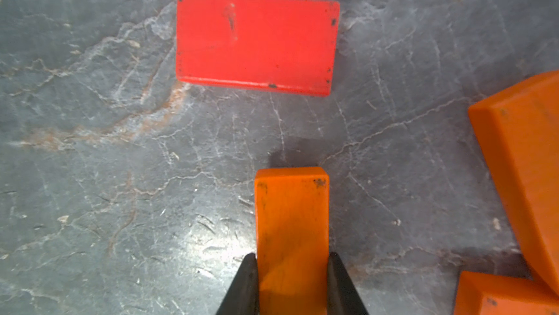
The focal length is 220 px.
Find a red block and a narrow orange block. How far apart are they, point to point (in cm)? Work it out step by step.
Red block: at (250, 42), depth ≈ 8.3 cm
Narrow orange block: at (291, 197), depth ≈ 8.3 cm
Difference across the image ≈ 5.7 cm
Depth difference = 8.3 − 8.3 = 0.0 cm
Distance = √(difference across the image² + depth difference²) = √(5.7² + 0.0²) = 5.7 cm
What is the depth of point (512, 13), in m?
0.086
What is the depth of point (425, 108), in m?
0.093
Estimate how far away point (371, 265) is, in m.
0.104
